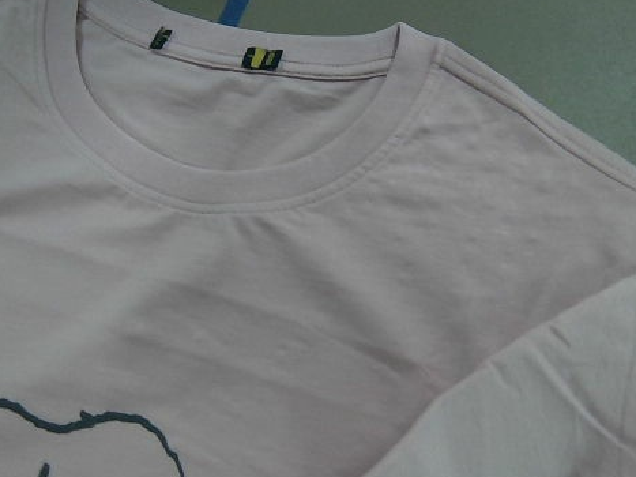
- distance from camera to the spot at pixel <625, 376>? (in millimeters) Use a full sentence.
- The depth of the spot at pixel <625, 376> is 227 mm.
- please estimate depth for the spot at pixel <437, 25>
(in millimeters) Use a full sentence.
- The spot at pixel <437, 25> appears at a camera distance of 292 mm.
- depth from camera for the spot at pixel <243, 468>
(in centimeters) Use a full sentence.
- The spot at pixel <243, 468> is at a depth of 22.5 cm.
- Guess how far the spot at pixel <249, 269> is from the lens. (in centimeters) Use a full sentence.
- Seen from the camera, the spot at pixel <249, 269> lies at a depth of 25.3 cm.
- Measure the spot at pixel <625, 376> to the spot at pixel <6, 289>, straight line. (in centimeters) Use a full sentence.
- The estimated distance from the spot at pixel <6, 289> to the spot at pixel <625, 376> is 24.0 cm.
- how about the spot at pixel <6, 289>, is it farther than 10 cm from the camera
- Yep
